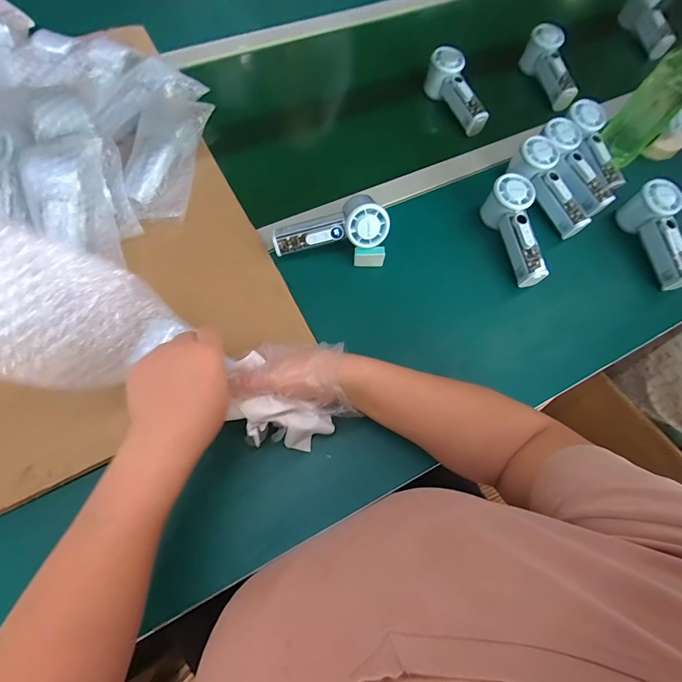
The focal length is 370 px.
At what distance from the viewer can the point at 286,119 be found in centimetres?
123.1

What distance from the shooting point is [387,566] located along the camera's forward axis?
23.5cm

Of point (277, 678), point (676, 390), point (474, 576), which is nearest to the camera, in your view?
point (277, 678)

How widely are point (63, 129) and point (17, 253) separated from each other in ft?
0.83

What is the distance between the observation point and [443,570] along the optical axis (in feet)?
0.74

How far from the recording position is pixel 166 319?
37.2 cm

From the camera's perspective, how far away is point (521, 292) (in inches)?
20.65

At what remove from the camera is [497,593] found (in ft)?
0.68

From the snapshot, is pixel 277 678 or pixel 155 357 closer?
pixel 277 678

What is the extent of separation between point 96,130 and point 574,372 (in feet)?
2.35

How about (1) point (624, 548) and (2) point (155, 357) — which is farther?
(2) point (155, 357)

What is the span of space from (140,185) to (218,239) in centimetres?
12.2

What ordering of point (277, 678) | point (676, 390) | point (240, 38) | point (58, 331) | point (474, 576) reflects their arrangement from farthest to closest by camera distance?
1. point (240, 38)
2. point (676, 390)
3. point (58, 331)
4. point (474, 576)
5. point (277, 678)

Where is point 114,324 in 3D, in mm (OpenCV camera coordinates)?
(-204, -14, 334)

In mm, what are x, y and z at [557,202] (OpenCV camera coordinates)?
(314, -200, 538)

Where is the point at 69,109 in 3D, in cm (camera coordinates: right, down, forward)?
(-32.9, -28.1, 45.0)

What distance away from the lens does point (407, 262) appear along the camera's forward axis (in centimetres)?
72.3

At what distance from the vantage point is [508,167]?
1.932 feet

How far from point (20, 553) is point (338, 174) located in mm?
1403

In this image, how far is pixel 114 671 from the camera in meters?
0.26

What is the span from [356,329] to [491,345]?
329 mm

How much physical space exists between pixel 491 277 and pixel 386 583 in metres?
0.46

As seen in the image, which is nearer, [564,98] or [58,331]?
[58,331]
